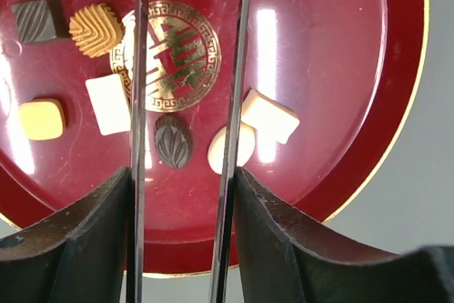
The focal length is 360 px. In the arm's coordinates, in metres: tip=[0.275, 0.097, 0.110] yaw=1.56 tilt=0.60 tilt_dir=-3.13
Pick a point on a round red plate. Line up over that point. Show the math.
Round red plate: at (339, 20)
Going straight down, the gripper lands at: (185, 118)
Gap right in the image ≈ 0.095 m
Gap up in the image ≈ 0.065 m
Image right, in the arm's axes = (cos(yaw), sin(yaw)) = (cos(1.56), sin(1.56)) = (0.011, 1.000)
Image up, in the arm's axes = (-sin(yaw), cos(yaw)) = (-1.000, 0.011)
Move = gap right × image right + gap up × image up = 0.095 × (0.011, 1.000) + 0.065 × (-1.000, 0.011) = (-0.064, 0.096) m
Goal = tip + move = (0.275, 0.097) + (-0.064, 0.096) = (0.211, 0.193) m
Distance to move = √((-0.064)² + 0.096²) = 0.115 m
Lined up before the move (within 0.02 m)? 0.115 ≥ 0.02, so no
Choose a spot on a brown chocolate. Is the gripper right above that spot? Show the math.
Brown chocolate: at (174, 141)
Going straight down, the gripper lands at: (185, 118)
Gap right in the image ≈ -0.007 m
Gap up in the image ≈ -0.012 m
Image right, in the arm's axes = (cos(yaw), sin(yaw)) = (cos(1.56), sin(1.56)) = (0.011, 1.000)
Image up, in the arm's axes = (-sin(yaw), cos(yaw)) = (-1.000, 0.011)
Move = gap right × image right + gap up × image up = -0.007 × (0.011, 1.000) + (-0.012) × (-1.000, 0.011) = (0.012, -0.007) m
Goal = tip + move = (0.275, 0.097) + (0.012, -0.007) = (0.287, 0.090) m
Distance to move = √(0.012² + (-0.007)²) = 0.014 m
Lined up (within 0.02 m)? 0.014 < 0.02, so yes
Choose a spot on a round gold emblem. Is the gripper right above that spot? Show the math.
Round gold emblem: at (184, 55)
Going straight down, the gripper lands at: (185, 118)
Gap right in the image ≈ -0.001 m
Gap up in the image ≈ 0.042 m
Image right, in the arm's axes = (cos(yaw), sin(yaw)) = (cos(1.56), sin(1.56)) = (0.011, 1.000)
Image up, in the arm's axes = (-sin(yaw), cos(yaw)) = (-1.000, 0.011)
Move = gap right × image right + gap up × image up = -0.001 × (0.011, 1.000) + 0.042 × (-1.000, 0.011) = (-0.042, -0.001) m
Goal = tip + move = (0.275, 0.097) + (-0.042, -0.001) = (0.233, 0.096) m
Distance to move = √((-0.042)² + (-0.001)²) = 0.042 m
Lined up (within 0.02 m)? 0.042 ≥ 0.02, so no
